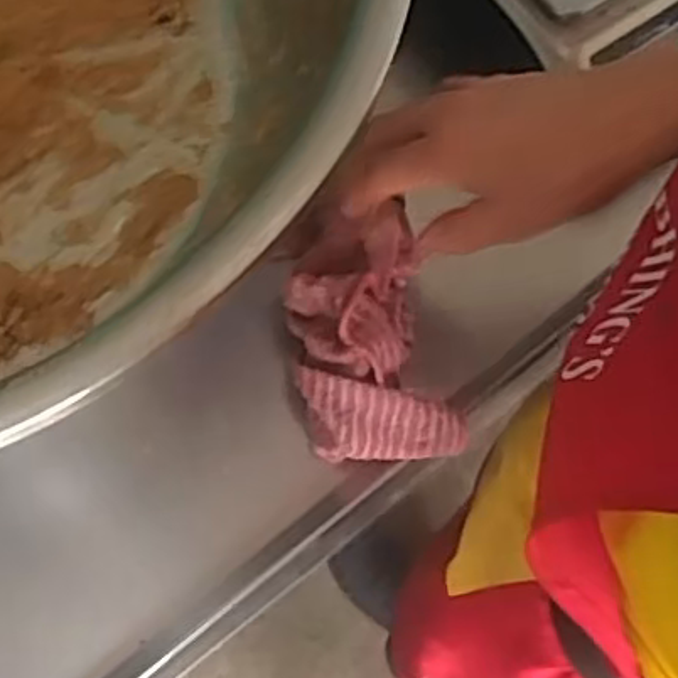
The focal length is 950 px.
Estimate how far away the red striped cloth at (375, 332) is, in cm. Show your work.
Opposite edges: (347, 223), (413, 461)
True span ≈ 15.1 cm
Span in the image = √((413 - 347)² + (461 - 223)²) = 247 px
Distance from the camera = focal length × true span / span in the image = 950 × 15.1 / 247 = 58.1 cm
